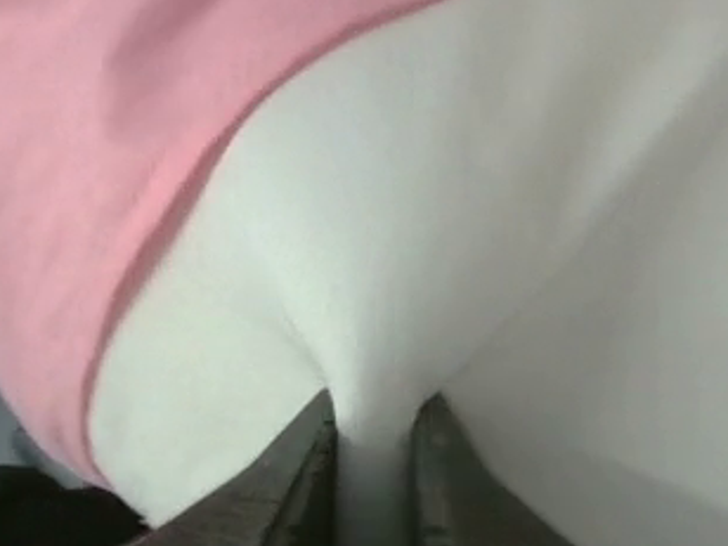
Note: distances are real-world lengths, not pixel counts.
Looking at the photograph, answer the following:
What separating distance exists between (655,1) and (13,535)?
1.714ft

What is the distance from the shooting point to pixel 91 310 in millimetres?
181

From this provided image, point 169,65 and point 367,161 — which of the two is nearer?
point 367,161

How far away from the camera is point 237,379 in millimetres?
161

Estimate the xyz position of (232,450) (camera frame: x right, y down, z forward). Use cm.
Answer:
(-2.3, 3.1, 16.2)

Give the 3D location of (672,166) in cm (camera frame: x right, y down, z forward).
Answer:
(4.9, -1.7, 14.6)

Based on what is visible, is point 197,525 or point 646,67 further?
point 646,67

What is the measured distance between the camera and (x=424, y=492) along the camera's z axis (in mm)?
99

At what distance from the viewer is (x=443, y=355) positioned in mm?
137

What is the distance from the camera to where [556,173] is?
0.482ft

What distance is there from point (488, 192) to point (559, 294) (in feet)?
0.063

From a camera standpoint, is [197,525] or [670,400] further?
[670,400]

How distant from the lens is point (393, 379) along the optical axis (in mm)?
133

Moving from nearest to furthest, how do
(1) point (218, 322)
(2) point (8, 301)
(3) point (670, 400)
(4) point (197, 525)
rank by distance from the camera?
(4) point (197, 525) < (3) point (670, 400) < (1) point (218, 322) < (2) point (8, 301)

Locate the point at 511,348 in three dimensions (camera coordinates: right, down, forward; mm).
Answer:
(22, 11, 140)

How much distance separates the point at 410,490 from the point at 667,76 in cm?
8.0

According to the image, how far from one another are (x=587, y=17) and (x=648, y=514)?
3.21 inches

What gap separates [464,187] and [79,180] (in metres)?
0.079

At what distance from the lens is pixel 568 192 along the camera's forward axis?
0.146 m

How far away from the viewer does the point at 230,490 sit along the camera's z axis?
0.327 feet

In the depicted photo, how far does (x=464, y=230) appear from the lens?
5.58 inches

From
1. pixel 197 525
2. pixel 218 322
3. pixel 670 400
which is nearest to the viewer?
pixel 197 525

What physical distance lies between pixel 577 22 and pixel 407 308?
0.192 ft
